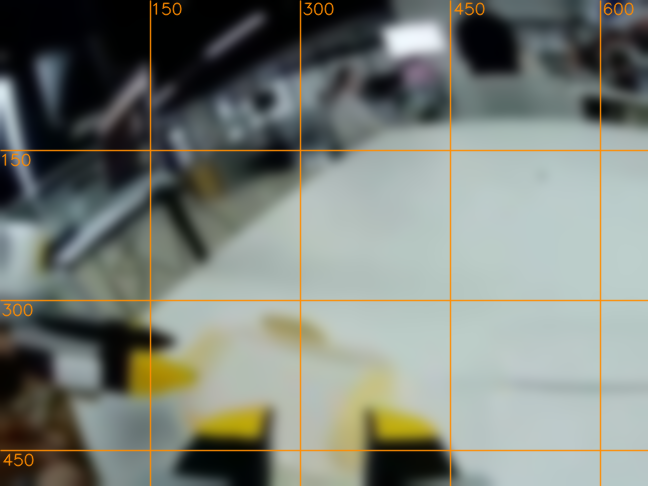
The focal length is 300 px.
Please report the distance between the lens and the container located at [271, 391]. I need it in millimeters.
about 198 millimetres
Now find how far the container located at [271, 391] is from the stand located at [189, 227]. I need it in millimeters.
about 593 millimetres
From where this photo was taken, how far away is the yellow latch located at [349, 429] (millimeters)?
about 155 millimetres
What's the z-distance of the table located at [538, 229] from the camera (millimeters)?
about 265 millimetres
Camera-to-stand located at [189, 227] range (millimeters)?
about 687 millimetres
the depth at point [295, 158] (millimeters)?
about 4099 millimetres
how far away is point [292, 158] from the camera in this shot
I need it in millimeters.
about 4109 millimetres
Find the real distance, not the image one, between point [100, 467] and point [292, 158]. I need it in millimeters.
about 4217 millimetres
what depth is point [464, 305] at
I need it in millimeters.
about 215 millimetres
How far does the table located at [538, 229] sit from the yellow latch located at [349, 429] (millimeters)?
about 280 millimetres
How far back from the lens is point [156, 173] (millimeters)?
about 471 millimetres
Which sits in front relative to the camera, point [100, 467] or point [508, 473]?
point [508, 473]
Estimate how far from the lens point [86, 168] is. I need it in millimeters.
about 3933 millimetres
